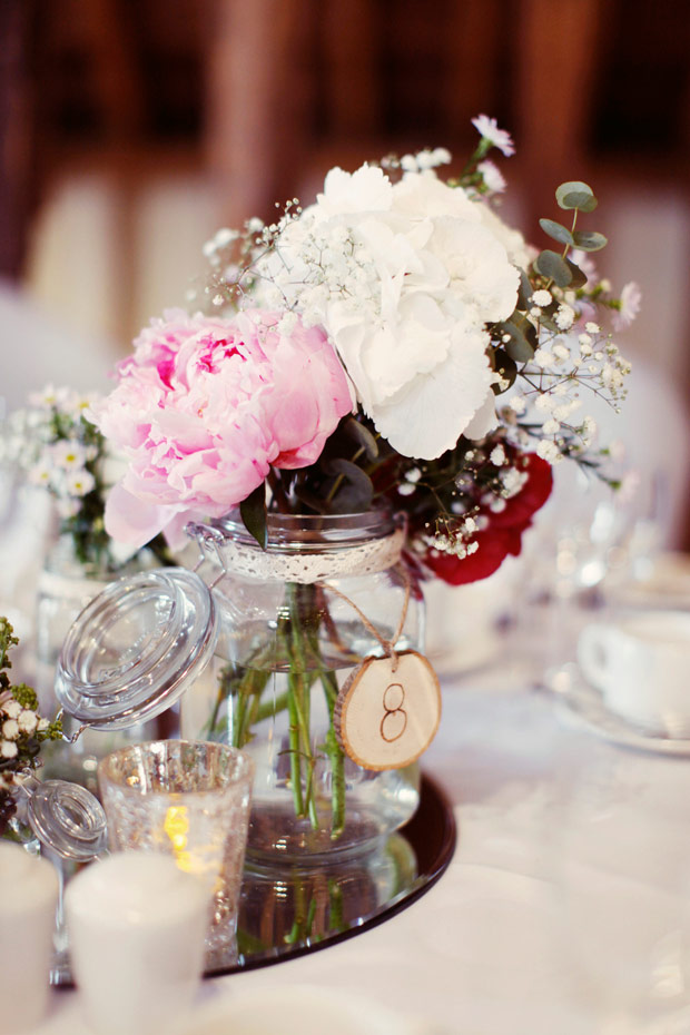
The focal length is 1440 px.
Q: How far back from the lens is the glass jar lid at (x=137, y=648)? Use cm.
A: 71.0
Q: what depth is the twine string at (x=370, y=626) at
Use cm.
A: 72.1
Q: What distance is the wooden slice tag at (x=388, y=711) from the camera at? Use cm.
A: 71.5
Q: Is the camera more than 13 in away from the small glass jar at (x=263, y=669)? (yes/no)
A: Yes.
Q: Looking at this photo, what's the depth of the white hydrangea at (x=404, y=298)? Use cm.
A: 66.2
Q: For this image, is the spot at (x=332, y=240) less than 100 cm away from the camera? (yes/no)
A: Yes.
